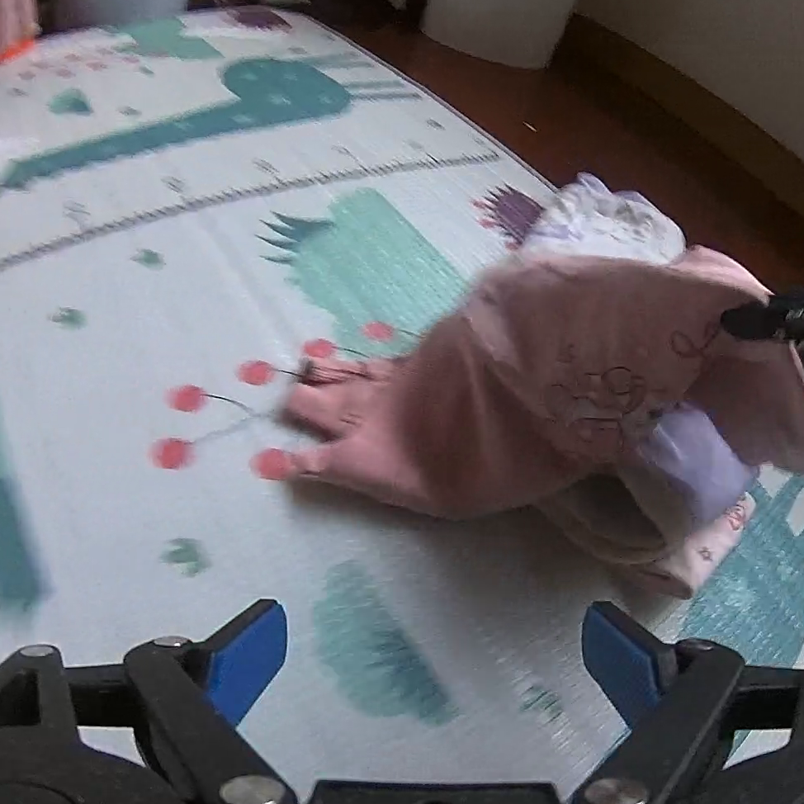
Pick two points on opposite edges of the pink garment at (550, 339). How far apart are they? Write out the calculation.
Actual size ≈ 14.5 cm
Edge pixels: (540, 255), (568, 486)
Apparent size = √((568 - 540)² + (486 - 255)²) = 233 px
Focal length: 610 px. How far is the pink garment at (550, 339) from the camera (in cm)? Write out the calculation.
Depth = focal length · actual size / apparent size = 610 · 14.5 / 233 = 38.0 cm
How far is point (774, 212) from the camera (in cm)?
93.3
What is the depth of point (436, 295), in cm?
50.4
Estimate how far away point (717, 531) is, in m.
0.40
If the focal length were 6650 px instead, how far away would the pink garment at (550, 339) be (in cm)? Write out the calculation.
Depth = focal length · actual size / apparent size = 6650 · 14.5 / 233 = 413.8 cm
